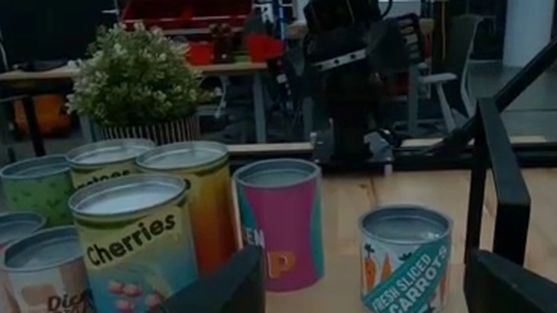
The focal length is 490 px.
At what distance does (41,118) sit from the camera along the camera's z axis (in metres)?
4.123

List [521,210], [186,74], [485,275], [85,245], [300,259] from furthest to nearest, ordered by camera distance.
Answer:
[186,74], [300,259], [85,245], [521,210], [485,275]

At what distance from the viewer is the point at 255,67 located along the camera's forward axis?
302.9 centimetres

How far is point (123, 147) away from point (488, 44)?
18.980ft

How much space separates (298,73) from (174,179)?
0.283m

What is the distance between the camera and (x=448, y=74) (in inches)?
125.05

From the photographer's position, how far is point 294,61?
1.892 ft

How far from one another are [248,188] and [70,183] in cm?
16.1

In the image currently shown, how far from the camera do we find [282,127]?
345.1cm

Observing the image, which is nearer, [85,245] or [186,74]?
[85,245]

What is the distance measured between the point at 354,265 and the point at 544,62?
1.601ft

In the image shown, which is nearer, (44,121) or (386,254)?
(386,254)

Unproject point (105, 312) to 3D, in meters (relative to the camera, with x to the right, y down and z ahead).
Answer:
(-0.104, 0.095, 0.303)

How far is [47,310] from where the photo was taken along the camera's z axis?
317 mm

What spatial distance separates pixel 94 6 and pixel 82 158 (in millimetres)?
4593

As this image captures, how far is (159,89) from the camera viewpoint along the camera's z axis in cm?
62.5

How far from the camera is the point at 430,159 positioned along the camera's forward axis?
0.742 meters

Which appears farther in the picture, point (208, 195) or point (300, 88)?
point (300, 88)

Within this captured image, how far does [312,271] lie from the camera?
0.368m

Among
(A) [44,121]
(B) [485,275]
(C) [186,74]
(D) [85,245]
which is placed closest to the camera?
(B) [485,275]

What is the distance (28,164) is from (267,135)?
302.2 cm

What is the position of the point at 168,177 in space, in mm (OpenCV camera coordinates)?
(-71, 14, 332)

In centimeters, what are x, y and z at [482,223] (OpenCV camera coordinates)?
(17.7, 5.7, 40.6)
